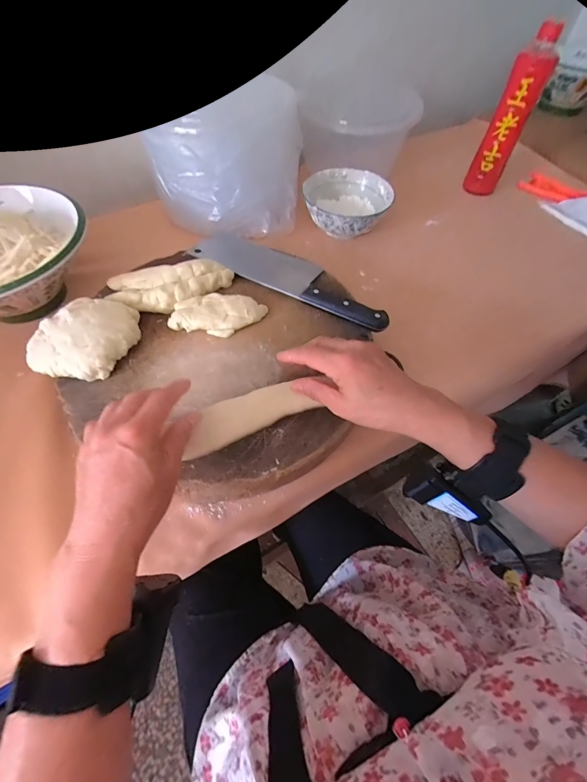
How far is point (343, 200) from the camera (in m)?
0.53
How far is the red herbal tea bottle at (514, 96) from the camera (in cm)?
58.8
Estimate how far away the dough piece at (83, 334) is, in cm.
36.1
